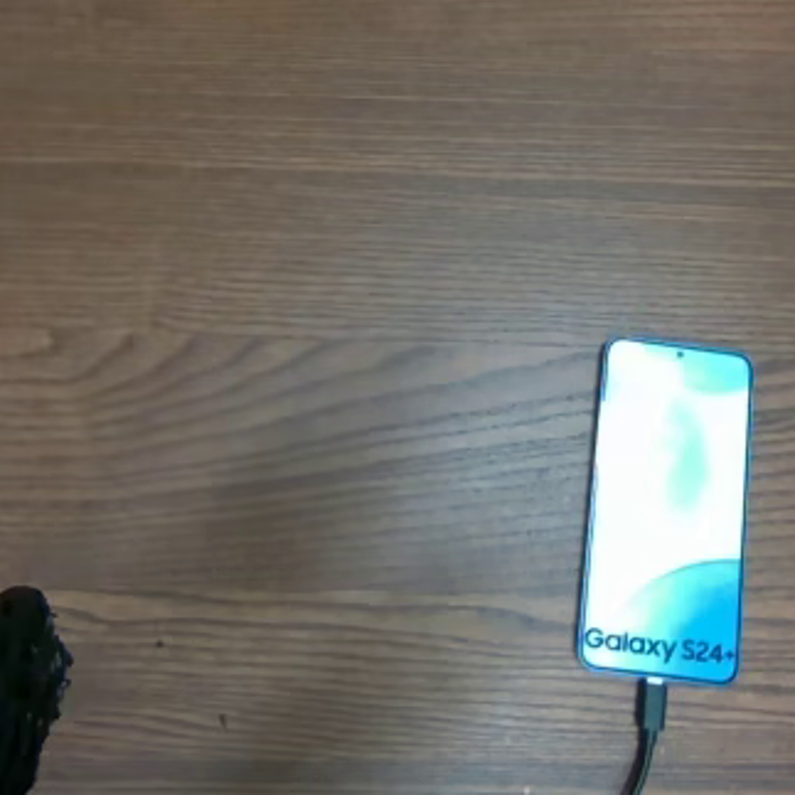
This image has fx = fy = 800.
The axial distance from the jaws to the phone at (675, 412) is 270 millimetres.
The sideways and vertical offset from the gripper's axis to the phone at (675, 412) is 111 millimetres to the right and 127 millimetres down.
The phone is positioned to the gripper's right.
